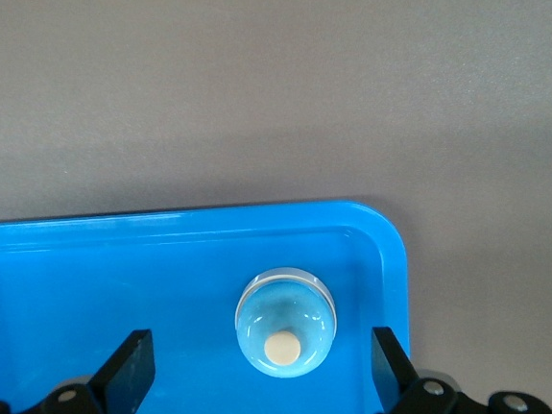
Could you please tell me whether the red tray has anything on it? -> The tray is actually blue rather than red, and there is a light-blue domed object on it.
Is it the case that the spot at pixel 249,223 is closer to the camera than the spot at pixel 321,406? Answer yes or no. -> Yes.
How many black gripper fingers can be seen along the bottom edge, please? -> There are two black gripper fingers along the bottom edge.
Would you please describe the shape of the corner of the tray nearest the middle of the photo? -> That corner of the tray is rounded.
